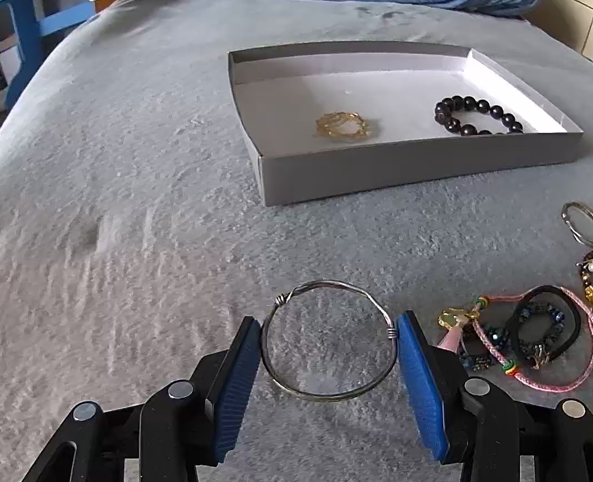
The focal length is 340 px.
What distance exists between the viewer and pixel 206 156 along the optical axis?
0.764 ft

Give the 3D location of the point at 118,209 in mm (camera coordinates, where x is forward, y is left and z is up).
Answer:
(200, 116, 20)

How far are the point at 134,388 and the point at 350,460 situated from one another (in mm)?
96

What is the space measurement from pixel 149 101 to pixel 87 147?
0.08 meters

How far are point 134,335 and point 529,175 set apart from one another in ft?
0.96

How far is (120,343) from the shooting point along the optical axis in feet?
0.47

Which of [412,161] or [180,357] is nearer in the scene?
[180,357]

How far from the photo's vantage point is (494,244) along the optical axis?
0.18 metres

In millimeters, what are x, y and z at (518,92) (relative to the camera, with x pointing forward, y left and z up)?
(284, -234, 162)

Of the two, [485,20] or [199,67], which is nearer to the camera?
[199,67]

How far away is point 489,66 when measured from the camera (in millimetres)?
312

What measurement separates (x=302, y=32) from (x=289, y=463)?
51.0cm

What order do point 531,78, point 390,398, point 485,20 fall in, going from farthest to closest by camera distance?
point 485,20
point 531,78
point 390,398

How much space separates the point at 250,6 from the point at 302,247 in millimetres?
641

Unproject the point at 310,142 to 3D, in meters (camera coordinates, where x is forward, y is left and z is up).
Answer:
(0.239, -0.009, 0.071)

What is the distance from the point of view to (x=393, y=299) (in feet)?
0.52

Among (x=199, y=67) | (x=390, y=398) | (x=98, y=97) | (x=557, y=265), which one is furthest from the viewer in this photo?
(x=199, y=67)

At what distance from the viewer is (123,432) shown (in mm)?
67

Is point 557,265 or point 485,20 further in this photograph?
point 485,20

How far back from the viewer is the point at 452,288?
160 mm

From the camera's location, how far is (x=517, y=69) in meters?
0.41

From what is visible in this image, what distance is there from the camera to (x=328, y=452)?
0.11 metres

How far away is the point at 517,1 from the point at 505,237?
103.2cm
